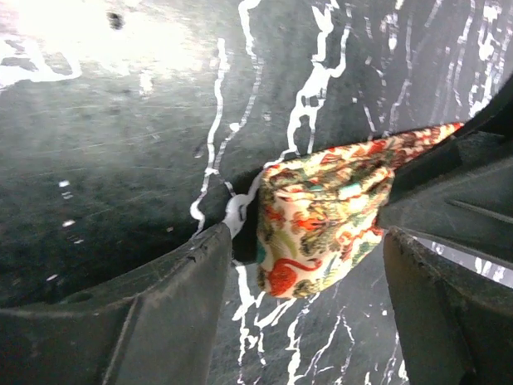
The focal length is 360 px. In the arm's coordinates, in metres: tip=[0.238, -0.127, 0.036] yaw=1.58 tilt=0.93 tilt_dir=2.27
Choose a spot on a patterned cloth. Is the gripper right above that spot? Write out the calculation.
Patterned cloth: pixel (324, 190)
Spot straight below the gripper: (305, 231)
Offset right in the picture ≈ 0.015 m
Offset up in the picture ≈ 0.014 m
Picture right, in the arm's axes = (cos(yaw), sin(yaw)) = (cos(1.58), sin(1.58)) = (-0.009, 1.000)
Picture up, in the arm's axes = (-sin(yaw), cos(yaw)) = (-1.000, -0.009)
Move = offset right × picture right + offset up × picture up = 0.015 × (-0.009, 1.000) + 0.014 × (-1.000, -0.009) = (-0.014, 0.015) m
New position = tip + move = (0.238, -0.127) + (-0.014, 0.015) = (0.224, -0.112) m
Length of the move = √((-0.014)² + 0.015²) = 0.021 m
Lined up (within 0.02 m)? 0.021 ≥ 0.02, so no
